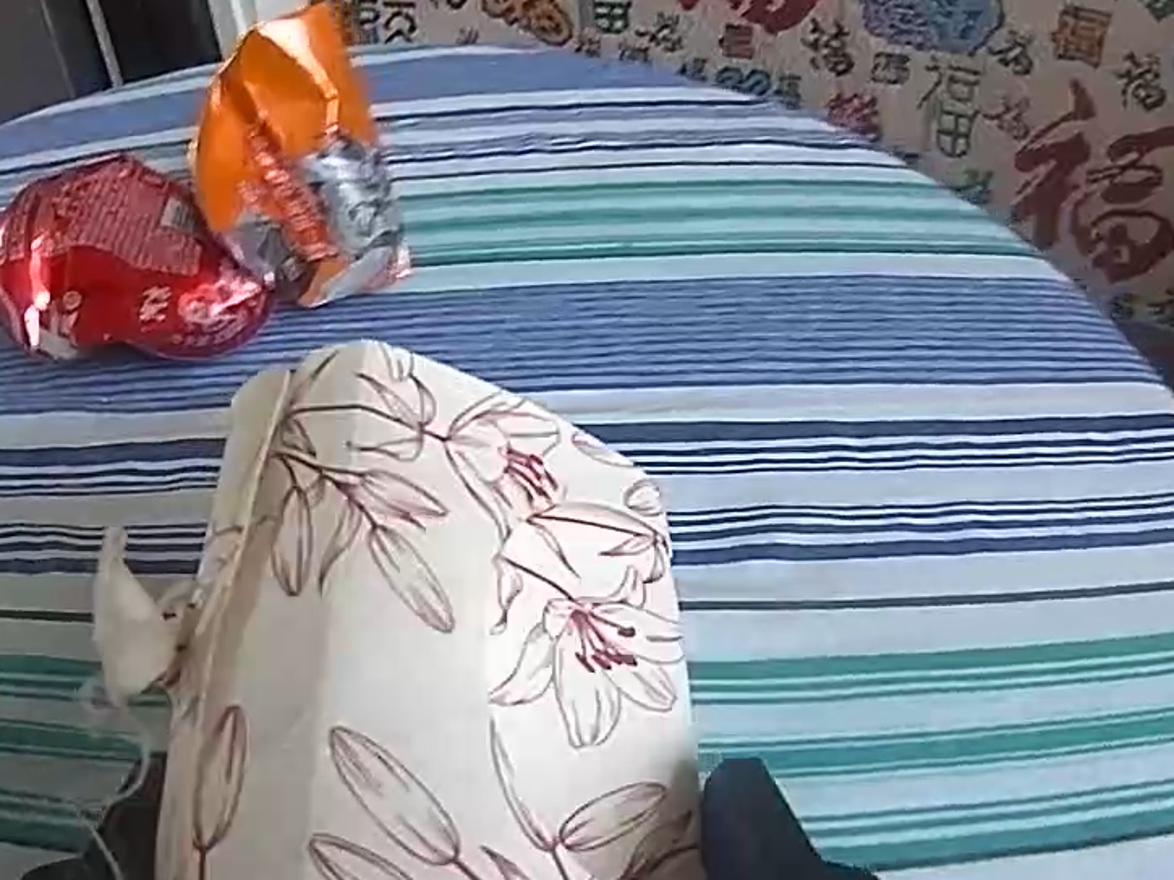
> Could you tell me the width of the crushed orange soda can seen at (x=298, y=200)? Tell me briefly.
The crushed orange soda can seen at (x=298, y=200): about 0.054 m.
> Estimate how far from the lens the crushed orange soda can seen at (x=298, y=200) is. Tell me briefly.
0.267 m or so.
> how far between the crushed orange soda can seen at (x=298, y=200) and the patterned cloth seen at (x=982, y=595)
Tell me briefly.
They're about 0.202 m apart.
